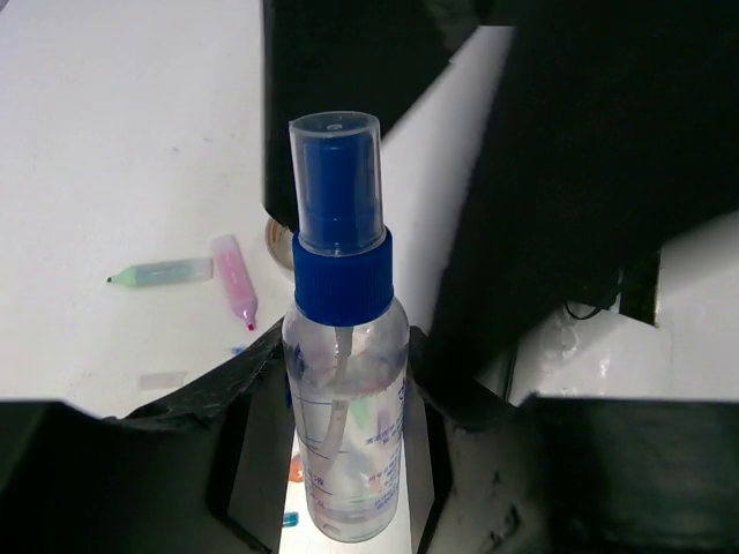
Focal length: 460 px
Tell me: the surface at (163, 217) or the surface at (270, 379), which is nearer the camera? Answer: the surface at (270, 379)
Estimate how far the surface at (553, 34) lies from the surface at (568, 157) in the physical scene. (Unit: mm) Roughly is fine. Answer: ~18 mm
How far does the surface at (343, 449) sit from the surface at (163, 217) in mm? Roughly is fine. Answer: ~433 mm
